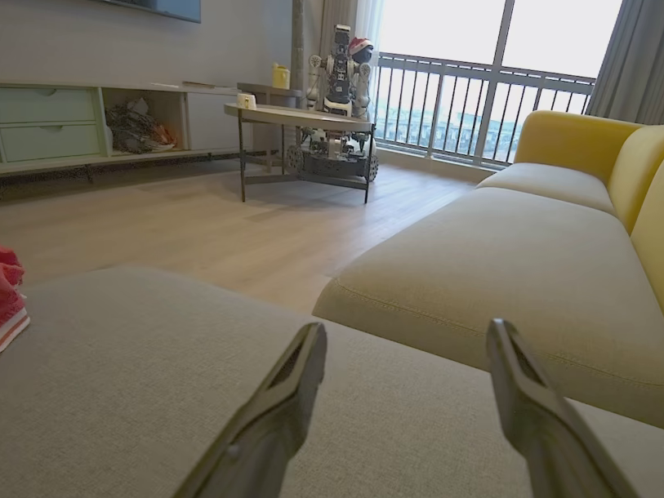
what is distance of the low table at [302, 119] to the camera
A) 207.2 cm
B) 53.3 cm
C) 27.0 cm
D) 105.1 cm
A)
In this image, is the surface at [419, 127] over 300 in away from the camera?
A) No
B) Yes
A)
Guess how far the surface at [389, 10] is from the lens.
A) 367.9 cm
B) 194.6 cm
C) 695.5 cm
A)
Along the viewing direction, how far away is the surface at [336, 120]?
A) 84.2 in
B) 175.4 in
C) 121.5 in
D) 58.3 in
A)
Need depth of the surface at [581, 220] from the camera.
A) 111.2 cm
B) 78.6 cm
A)
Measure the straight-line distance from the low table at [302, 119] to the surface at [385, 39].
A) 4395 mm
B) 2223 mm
B)
